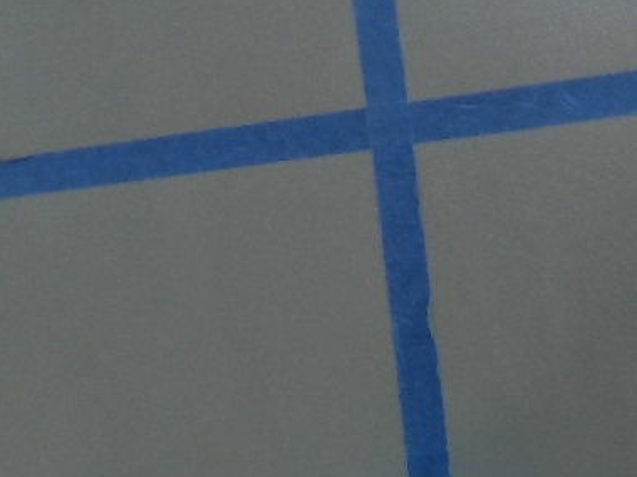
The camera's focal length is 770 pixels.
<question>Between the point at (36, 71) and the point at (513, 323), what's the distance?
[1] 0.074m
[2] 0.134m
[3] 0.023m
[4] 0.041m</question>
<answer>2</answer>
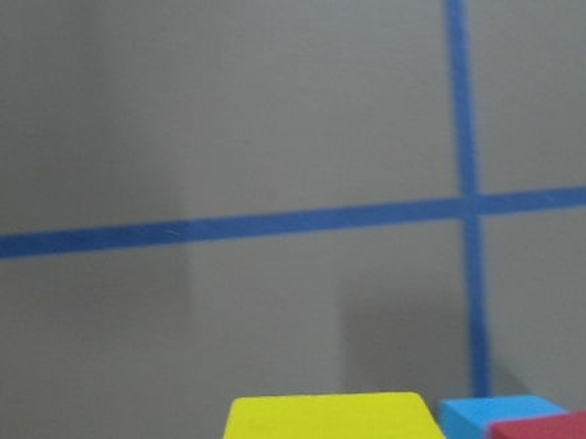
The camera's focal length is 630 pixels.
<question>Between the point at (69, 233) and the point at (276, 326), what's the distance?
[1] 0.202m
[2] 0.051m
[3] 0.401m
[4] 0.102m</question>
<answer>4</answer>
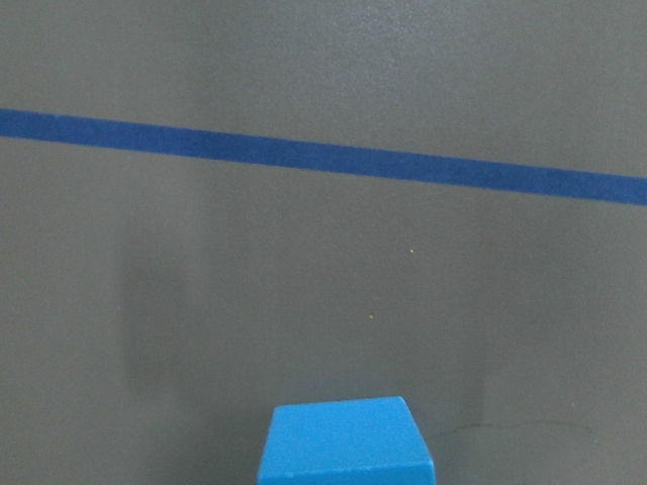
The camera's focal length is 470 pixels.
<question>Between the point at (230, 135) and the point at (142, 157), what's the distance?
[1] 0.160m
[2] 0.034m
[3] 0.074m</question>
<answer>2</answer>
